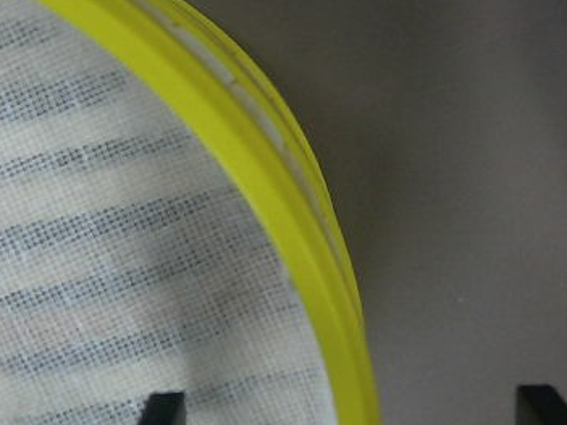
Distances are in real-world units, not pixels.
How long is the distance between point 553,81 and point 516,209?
1.66 inches

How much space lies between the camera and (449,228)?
24.2 centimetres

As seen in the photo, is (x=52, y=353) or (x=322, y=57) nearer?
(x=52, y=353)

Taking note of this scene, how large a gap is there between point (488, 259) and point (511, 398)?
4.8 cm

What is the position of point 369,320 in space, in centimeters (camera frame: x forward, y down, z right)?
(25.0, 3.5, 2.8)

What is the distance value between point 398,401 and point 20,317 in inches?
5.46

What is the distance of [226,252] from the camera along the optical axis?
0.513ft

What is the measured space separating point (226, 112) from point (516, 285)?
6.30 inches

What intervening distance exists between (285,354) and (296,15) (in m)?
0.115

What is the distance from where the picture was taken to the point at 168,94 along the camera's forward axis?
0.371 feet

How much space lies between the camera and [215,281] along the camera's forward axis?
15.8 cm

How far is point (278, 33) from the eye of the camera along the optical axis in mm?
231

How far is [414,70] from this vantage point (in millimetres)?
232

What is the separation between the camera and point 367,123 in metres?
0.236

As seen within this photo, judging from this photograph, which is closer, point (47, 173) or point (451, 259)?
point (47, 173)

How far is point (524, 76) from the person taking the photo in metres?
0.230

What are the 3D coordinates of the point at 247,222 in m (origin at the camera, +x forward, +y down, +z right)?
(0.154, 0.002, -0.007)

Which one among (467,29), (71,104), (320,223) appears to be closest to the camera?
(320,223)

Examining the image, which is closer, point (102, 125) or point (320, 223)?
point (320, 223)

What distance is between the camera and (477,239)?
242 mm

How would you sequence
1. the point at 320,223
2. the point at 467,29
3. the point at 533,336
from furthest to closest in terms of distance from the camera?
the point at 533,336 > the point at 467,29 > the point at 320,223

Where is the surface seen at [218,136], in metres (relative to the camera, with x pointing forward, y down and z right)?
(0.115, -0.012, -0.010)
